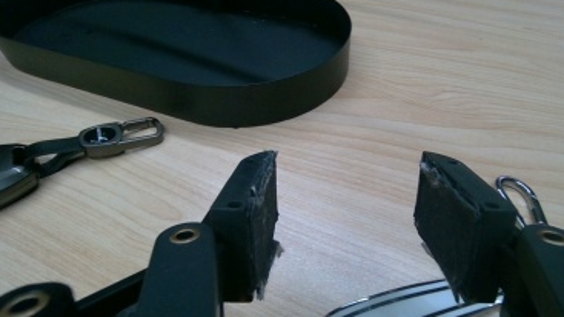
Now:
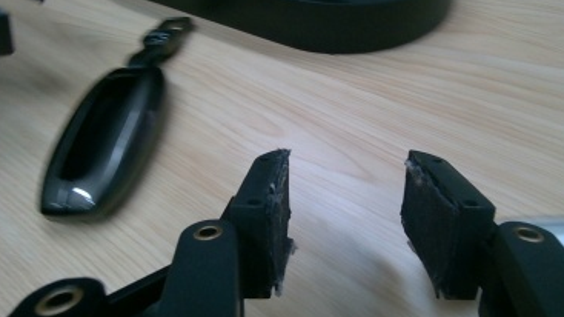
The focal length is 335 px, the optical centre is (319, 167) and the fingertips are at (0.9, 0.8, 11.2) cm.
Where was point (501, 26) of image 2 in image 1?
[388, 89]
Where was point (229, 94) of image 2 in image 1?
[129, 178]
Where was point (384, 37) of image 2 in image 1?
[287, 107]
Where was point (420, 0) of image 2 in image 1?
[323, 69]
